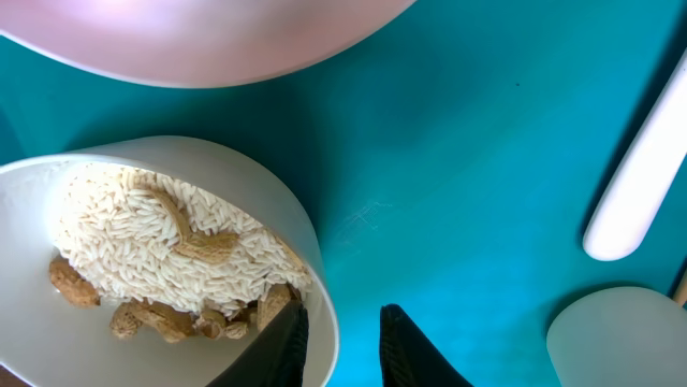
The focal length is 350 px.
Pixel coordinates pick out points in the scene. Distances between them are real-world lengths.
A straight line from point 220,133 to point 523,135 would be 0.108 m long.
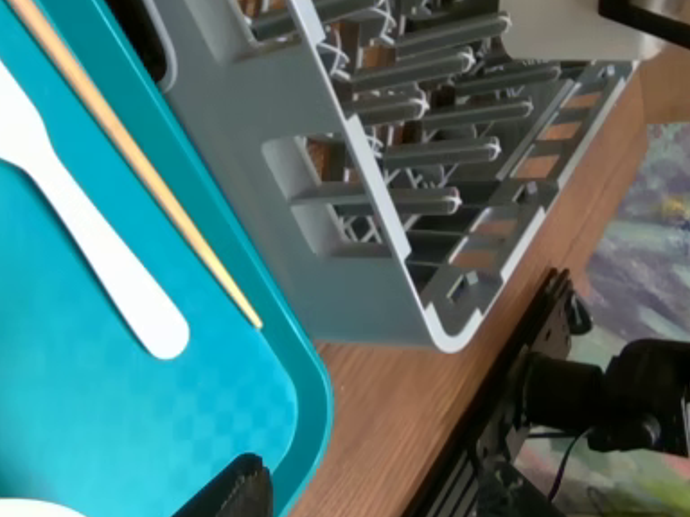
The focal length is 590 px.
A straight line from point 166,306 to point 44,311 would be 0.051 m long.
